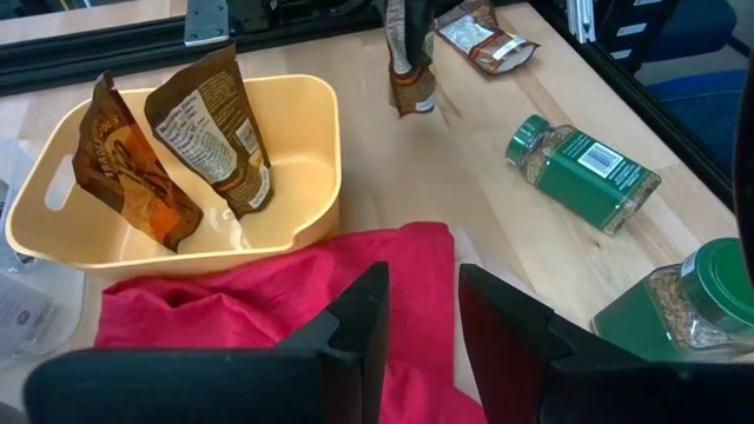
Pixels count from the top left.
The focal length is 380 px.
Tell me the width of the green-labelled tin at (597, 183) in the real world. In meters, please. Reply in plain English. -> The estimated width of the green-labelled tin at (597, 183) is 0.054 meters.
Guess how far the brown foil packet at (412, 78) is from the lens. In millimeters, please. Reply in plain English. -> Seen from the camera, the brown foil packet at (412, 78) lies at a depth of 312 millimeters.
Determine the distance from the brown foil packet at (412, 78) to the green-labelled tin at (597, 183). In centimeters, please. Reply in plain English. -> Between the brown foil packet at (412, 78) and the green-labelled tin at (597, 183), the distance is 16.4 centimeters.
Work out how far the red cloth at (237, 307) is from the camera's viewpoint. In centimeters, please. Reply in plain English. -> The red cloth at (237, 307) sits 25.2 centimeters from the camera.
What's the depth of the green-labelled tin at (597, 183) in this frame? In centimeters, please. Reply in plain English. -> The green-labelled tin at (597, 183) lies at roughly 28.1 centimeters from the camera.
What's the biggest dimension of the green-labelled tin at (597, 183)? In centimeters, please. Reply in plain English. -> In real life, the green-labelled tin at (597, 183) is about 10.5 centimeters long.
